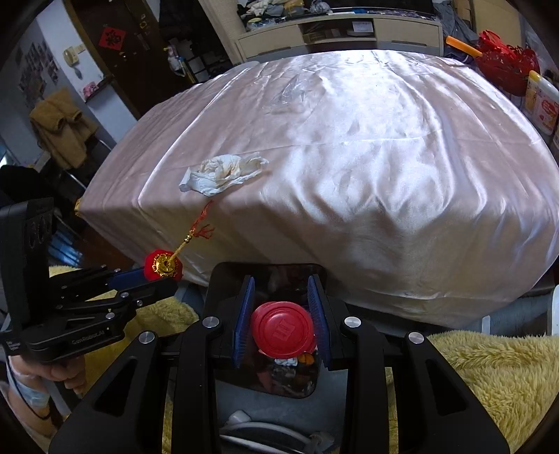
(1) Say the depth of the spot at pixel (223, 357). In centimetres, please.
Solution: Estimated at 6.3 centimetres.
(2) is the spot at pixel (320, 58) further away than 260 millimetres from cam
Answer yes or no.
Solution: yes
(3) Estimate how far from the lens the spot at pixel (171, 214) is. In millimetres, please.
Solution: The spot at pixel (171, 214) sits about 249 millimetres away.
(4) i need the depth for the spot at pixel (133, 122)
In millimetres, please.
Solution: Roughly 1408 millimetres from the viewpoint.
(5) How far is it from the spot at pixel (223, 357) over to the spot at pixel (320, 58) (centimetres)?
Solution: About 56.8 centimetres.
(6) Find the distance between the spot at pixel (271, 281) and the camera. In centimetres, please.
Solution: Roughly 31.6 centimetres.
